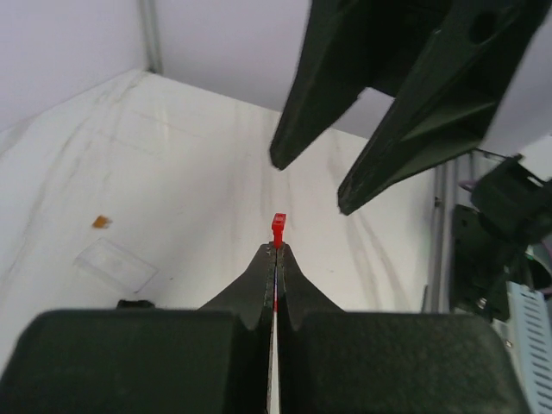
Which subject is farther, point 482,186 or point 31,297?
point 482,186

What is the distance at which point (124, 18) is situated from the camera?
72.9cm

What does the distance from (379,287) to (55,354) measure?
1.405ft

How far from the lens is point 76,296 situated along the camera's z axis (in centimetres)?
37.3

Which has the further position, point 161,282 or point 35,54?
point 35,54

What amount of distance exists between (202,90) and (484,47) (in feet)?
2.322

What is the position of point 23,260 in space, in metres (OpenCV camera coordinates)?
(-0.301, 0.061, 0.398)

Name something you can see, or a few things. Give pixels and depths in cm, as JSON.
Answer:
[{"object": "tiny red fuse", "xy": [279, 228], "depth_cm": 14.5}]

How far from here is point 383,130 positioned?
136 millimetres

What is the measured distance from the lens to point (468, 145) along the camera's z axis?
0.159m

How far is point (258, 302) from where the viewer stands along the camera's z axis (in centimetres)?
8.4

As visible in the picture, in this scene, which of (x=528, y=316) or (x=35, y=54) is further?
(x=35, y=54)

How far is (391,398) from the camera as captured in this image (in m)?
0.029

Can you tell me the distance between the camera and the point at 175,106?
69.0 cm

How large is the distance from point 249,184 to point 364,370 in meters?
0.515

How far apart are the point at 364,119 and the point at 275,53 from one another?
233 mm

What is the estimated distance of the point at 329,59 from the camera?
150mm

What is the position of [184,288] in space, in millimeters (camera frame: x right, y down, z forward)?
(-107, 93, 394)
